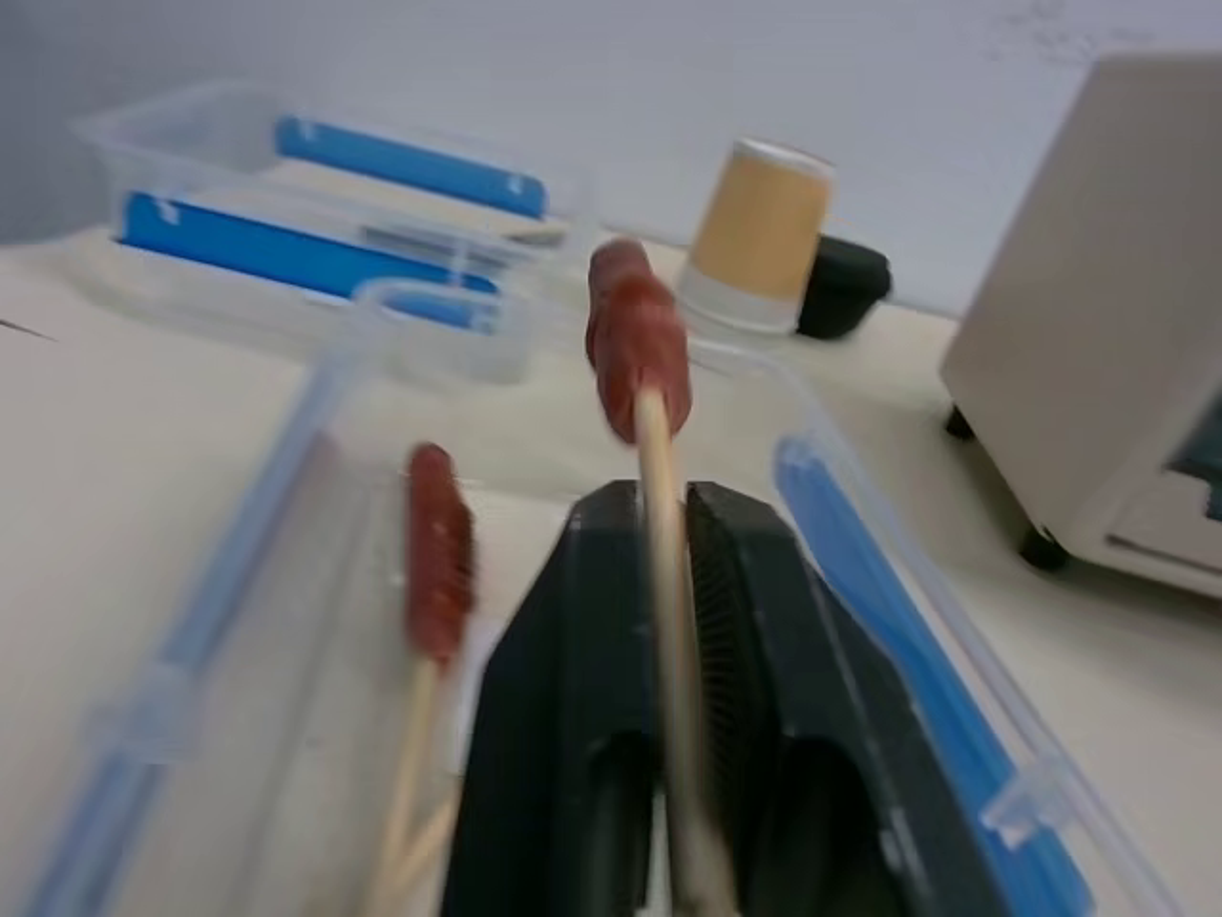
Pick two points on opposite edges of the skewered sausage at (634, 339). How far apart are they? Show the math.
Actual size ~ 1.9 cm
Edges: (587, 352), (685, 326)
Apparent size = sqrt((685 - 587)**2 + (352 - 326)**2) = 101 px
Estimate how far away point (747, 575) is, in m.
0.068
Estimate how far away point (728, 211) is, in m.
0.422
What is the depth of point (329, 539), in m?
0.205
